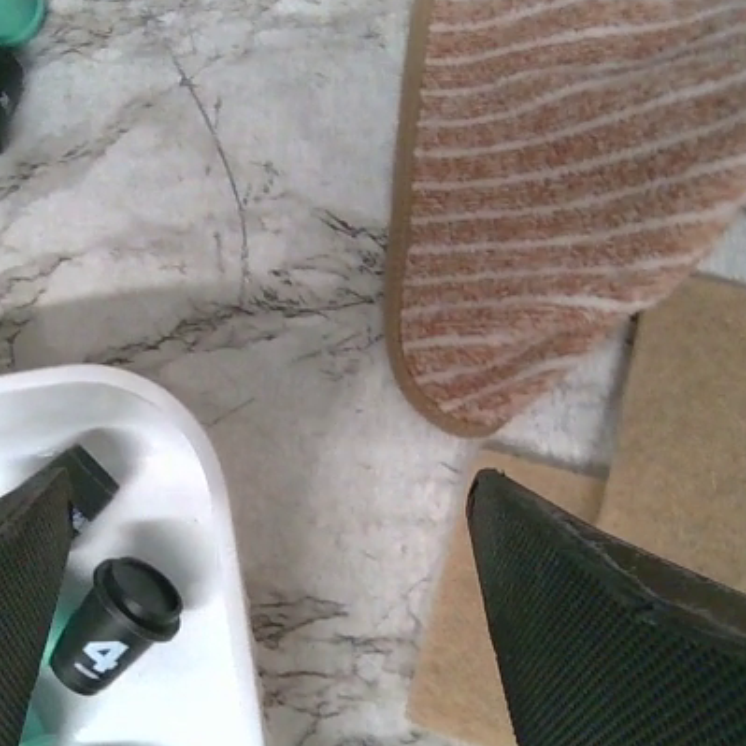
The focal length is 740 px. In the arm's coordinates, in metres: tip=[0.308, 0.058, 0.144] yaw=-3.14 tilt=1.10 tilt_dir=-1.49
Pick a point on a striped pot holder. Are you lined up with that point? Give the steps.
Striped pot holder: at (597, 159)
Where the gripper would land if lowered vertically: (319, 528)
Gap right in the picture ≈ 0.099 m
Gap up in the picture ≈ 0.119 m
Picture right, in the arm's axes = (cos(yaw), sin(yaw)) = (cos(-3.14), sin(-3.14)) = (-1.000, -0.002)
Picture up, in the arm's axes = (-sin(yaw), cos(yaw)) = (0.002, -1.000)
Move = gap right × picture right + gap up × picture up = 0.099 × (-1.000, -0.002) + 0.119 × (0.002, -1.000) = (-0.099, -0.119) m
Target = tip + move = (0.308, 0.058) + (-0.099, -0.119) = (0.209, -0.061) m
Length of the move = √((-0.099)² + (-0.119)²) = 0.155 m
Lined up (within 0.02 m)? 0.155 ≥ 0.02, so no
